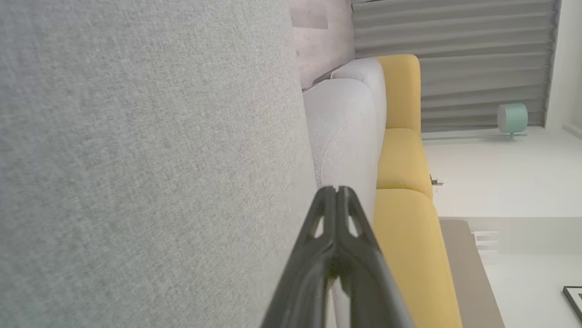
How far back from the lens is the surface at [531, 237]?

Roughly 1.748 meters.

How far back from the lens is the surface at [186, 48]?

Roughly 0.181 meters.

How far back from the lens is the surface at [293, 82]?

Roughly 0.354 meters.

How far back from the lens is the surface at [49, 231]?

Roughly 0.114 meters.

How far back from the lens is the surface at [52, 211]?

Roughly 0.115 meters.

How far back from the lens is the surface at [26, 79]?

Roughly 0.109 meters.

